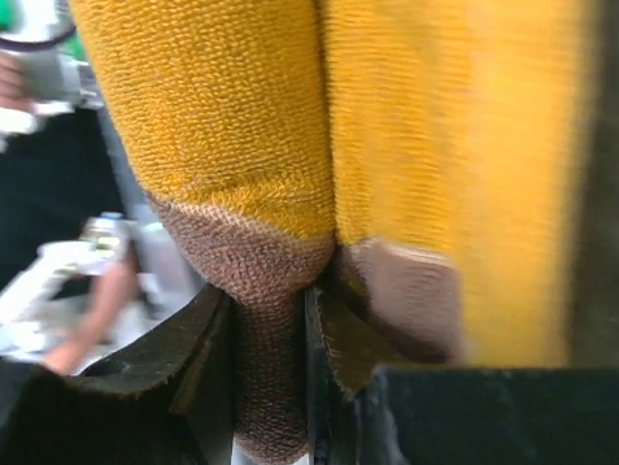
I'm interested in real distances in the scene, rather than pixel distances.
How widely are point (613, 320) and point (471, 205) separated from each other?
0.97 inches

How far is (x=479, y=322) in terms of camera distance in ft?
0.27

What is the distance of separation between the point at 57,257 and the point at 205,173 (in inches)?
37.64

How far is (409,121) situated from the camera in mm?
87

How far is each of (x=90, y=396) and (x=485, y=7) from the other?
0.214ft

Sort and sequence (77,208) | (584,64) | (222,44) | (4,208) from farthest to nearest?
(77,208), (4,208), (222,44), (584,64)

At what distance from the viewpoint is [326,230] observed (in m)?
0.11

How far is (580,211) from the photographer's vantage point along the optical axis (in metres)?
0.07

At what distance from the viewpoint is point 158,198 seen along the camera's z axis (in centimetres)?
11.3

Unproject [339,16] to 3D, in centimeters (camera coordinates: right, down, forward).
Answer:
(0.6, -4.0, 9.4)

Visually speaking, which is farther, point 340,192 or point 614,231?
point 340,192

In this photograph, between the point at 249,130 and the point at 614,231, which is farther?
the point at 249,130

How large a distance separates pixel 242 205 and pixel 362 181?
2.6cm

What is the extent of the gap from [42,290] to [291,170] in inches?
38.37

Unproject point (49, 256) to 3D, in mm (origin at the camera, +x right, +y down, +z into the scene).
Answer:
(-490, 45, 944)

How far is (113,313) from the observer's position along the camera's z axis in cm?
97.0

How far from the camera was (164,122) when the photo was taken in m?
0.10

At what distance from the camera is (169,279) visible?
0.61 m

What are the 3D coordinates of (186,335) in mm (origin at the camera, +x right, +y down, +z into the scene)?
(-22, 18, 91)

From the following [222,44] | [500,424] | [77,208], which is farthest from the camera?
[77,208]

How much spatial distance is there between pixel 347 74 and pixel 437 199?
0.03 meters

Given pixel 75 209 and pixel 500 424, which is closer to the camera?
pixel 500 424

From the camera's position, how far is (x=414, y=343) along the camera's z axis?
104 mm
